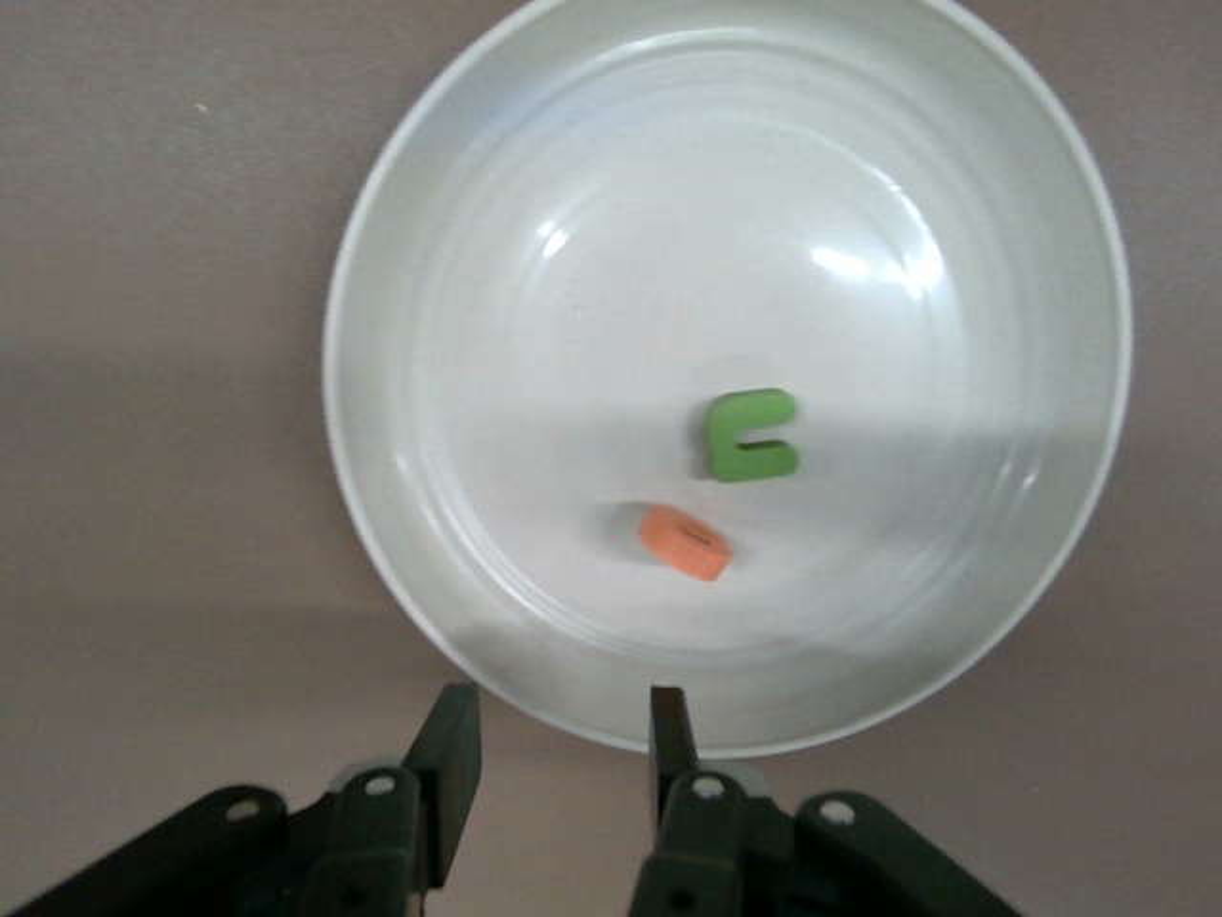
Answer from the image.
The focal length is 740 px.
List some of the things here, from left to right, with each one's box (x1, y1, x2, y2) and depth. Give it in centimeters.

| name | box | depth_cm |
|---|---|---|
| white plate | [325, 0, 1130, 757] | 20.0 |
| orange plastic piece | [638, 504, 733, 581] | 20.5 |

